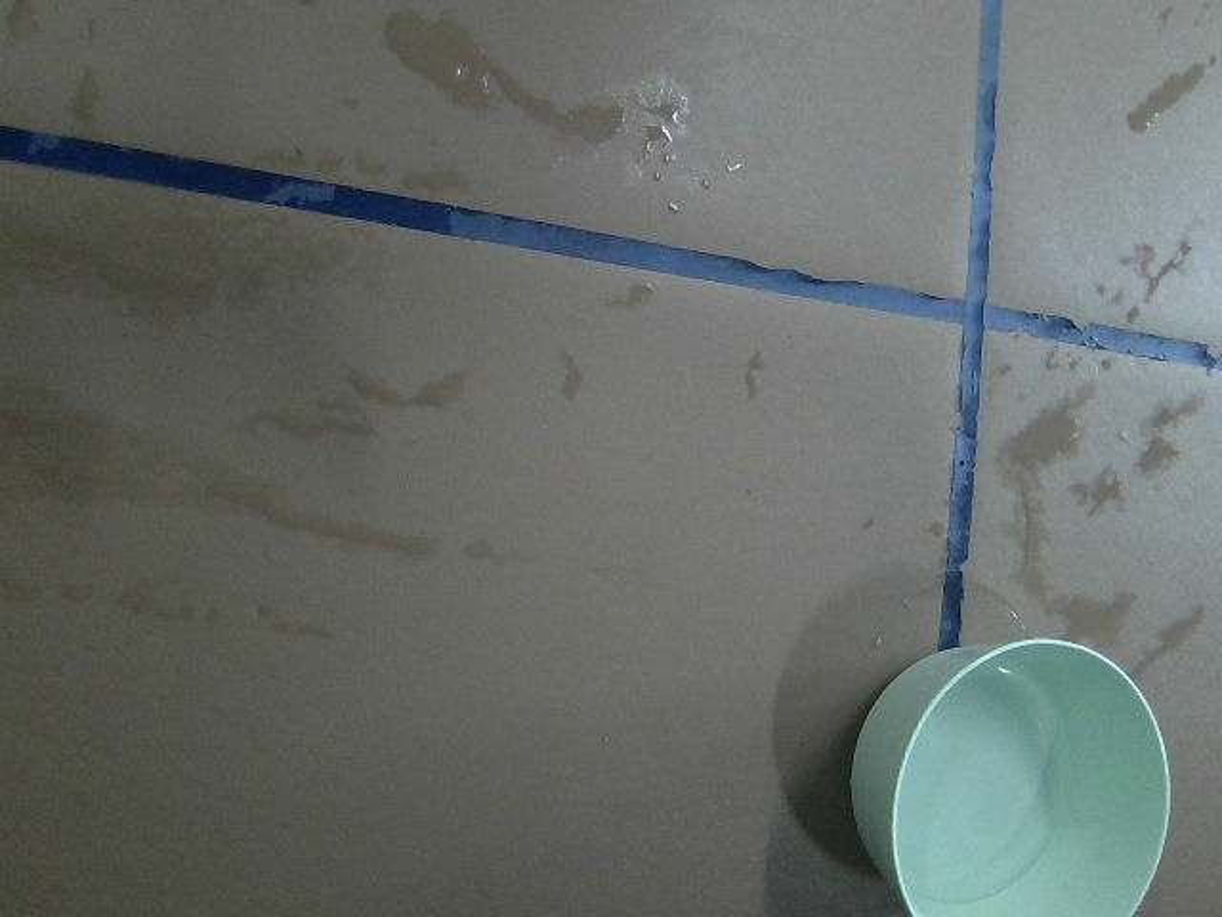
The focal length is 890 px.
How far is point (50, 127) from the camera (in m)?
0.27
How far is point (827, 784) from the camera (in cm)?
33.7
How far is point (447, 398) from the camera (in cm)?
29.8
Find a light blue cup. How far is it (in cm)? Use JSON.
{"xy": [1012, 784], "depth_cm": 35.4}
